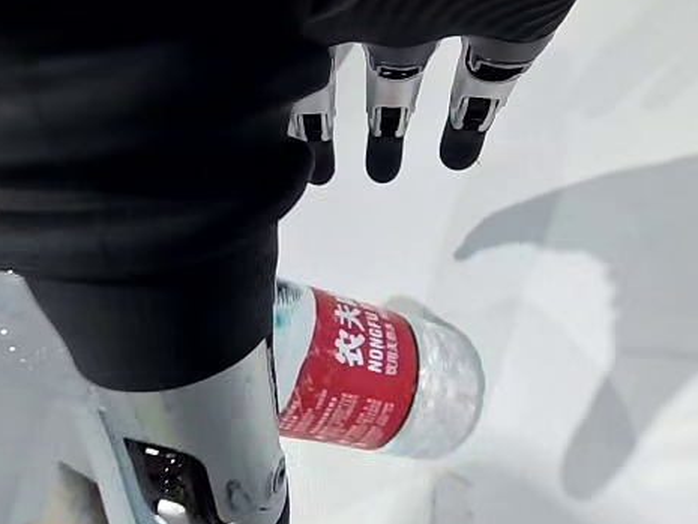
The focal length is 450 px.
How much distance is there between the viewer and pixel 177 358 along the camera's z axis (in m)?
0.058

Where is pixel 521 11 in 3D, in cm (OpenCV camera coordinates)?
(2.8, -4.1, 7.7)

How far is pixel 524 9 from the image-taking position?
0.250 feet

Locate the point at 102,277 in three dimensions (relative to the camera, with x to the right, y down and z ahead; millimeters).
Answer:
(-30, 2, 52)

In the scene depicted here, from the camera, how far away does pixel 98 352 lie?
5.7 cm

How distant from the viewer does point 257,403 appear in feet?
0.242

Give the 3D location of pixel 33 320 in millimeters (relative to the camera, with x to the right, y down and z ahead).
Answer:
(-82, 15, 112)

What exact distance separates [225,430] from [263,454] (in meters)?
0.013

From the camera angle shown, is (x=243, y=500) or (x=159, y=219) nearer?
(x=159, y=219)

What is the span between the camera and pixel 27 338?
0.370ft

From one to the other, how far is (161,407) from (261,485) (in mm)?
30

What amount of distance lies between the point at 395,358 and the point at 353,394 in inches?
0.87

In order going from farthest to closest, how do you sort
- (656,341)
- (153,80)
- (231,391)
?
1. (656,341)
2. (231,391)
3. (153,80)

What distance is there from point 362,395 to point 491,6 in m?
0.130

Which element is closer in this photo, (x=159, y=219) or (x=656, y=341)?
(x=159, y=219)

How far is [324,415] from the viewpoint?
0.163 metres

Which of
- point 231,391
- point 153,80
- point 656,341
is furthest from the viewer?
point 656,341

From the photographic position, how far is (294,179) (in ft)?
0.202

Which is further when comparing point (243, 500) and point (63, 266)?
point (243, 500)

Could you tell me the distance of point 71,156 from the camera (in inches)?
1.90

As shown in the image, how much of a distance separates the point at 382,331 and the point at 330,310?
0.024 metres

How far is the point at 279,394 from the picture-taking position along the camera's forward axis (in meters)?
0.151
